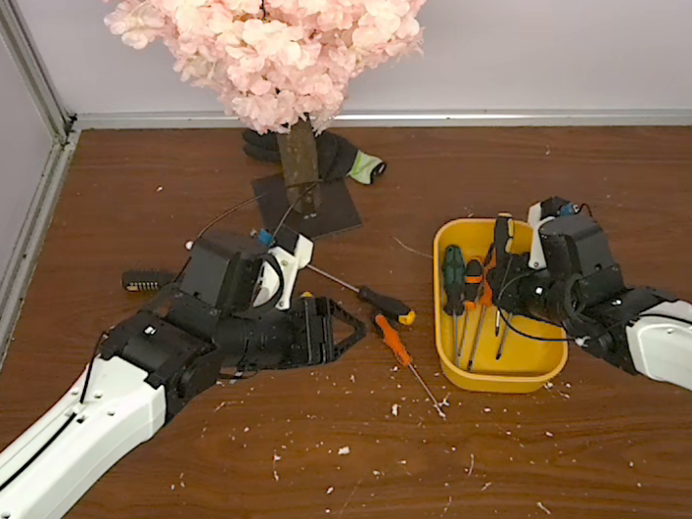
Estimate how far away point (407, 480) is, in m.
0.849
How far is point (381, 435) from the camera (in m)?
0.887
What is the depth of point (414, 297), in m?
1.012
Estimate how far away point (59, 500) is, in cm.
47.6
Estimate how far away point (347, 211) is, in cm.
111.5
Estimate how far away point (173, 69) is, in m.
0.767
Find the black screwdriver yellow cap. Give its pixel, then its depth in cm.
(407, 318), 96.6 cm
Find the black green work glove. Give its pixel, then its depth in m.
(339, 160), 1.155 m
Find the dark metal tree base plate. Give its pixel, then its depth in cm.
(335, 212), 111.3 cm
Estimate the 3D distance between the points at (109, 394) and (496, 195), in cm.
73.8
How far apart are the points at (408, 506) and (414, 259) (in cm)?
34.9
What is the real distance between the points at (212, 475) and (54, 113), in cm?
70.3
